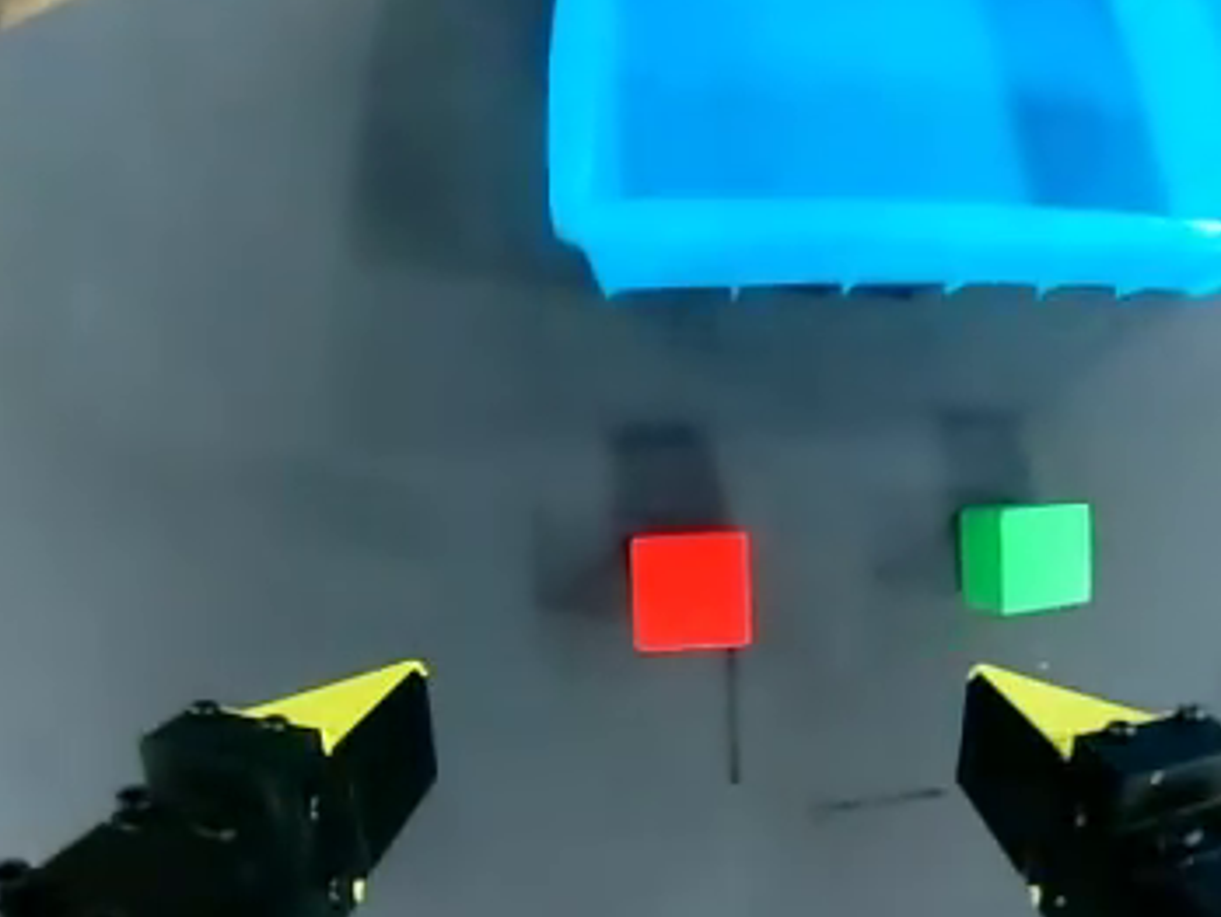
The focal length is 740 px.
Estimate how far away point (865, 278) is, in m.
0.21
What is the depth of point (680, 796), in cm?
20.0
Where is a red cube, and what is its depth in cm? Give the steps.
Location: (694, 589)
Edge pixels: (688, 530), (694, 652)
Apparent span = sqrt((694 - 688)^2 + (652 - 530)^2) = 122 px
Real span: about 3.2 cm
Distance from the camera = focal length * real span / apparent span = 740 * 3.2 / 122 = 19.4 cm
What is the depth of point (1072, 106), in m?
0.23
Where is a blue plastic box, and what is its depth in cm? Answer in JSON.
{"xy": [914, 43], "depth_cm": 23.1}
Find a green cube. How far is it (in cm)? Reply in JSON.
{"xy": [1019, 554], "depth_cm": 18.5}
